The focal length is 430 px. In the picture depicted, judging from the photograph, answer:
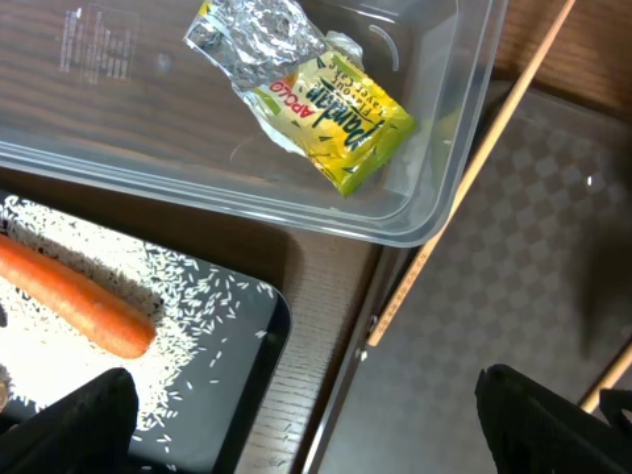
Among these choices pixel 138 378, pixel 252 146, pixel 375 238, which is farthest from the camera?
pixel 138 378

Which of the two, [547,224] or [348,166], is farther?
[547,224]

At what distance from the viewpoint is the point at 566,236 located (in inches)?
11.40

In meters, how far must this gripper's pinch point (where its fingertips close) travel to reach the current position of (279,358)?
0.18

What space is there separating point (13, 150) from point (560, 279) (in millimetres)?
327

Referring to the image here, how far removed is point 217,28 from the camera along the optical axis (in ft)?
0.72

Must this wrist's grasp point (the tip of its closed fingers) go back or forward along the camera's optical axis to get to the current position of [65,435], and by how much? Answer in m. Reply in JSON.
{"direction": "back", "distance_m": 0.027}

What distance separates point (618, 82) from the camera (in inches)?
10.89

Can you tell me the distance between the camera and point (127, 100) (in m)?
0.26

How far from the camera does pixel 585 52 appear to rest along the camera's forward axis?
10.72 inches

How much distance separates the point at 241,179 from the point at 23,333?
17.9cm

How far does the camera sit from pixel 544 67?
27.2 centimetres

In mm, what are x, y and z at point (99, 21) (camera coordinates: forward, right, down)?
(251, -129, -128)

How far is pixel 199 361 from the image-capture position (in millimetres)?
291

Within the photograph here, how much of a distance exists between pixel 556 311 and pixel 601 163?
0.10 meters

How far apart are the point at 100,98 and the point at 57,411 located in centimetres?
23.7

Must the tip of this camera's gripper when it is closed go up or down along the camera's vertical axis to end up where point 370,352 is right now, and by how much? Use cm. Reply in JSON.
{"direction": "down", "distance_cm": 4.6}

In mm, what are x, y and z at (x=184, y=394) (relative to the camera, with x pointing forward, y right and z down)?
(295, -91, 109)

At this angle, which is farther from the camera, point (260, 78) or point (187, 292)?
point (187, 292)

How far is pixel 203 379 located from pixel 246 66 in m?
0.20

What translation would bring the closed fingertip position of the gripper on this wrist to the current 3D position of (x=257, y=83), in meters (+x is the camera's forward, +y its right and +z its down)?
(0.129, -0.028, -0.115)

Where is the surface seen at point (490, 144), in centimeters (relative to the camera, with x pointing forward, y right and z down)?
(25.9, 10.5, -5.6)

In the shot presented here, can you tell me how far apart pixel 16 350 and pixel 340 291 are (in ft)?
0.72

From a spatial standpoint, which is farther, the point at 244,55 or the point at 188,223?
the point at 188,223

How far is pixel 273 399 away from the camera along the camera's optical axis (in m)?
0.30

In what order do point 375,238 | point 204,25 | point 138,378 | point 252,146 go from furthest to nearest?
1. point 138,378
2. point 252,146
3. point 204,25
4. point 375,238

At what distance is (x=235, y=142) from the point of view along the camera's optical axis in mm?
268
